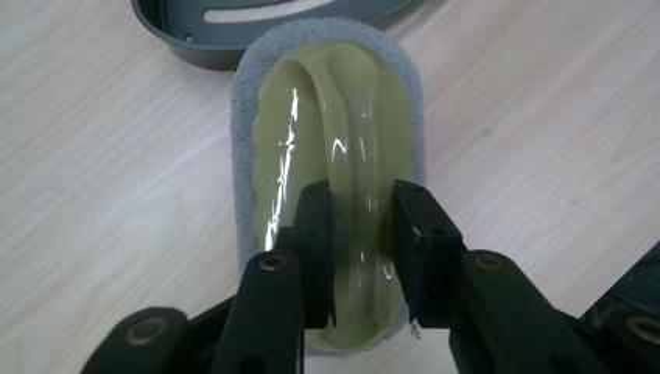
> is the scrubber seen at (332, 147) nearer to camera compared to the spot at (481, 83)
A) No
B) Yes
B
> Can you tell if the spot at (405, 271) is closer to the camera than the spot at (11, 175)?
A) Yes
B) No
A
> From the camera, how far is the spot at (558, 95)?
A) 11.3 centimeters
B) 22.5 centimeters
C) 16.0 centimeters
B
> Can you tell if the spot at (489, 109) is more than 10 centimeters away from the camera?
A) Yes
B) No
A
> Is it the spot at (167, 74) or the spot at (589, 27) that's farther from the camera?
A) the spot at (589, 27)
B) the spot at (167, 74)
A
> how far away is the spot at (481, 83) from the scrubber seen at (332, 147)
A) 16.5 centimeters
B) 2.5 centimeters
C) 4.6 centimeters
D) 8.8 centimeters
A
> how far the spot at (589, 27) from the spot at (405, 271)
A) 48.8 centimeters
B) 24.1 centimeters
B
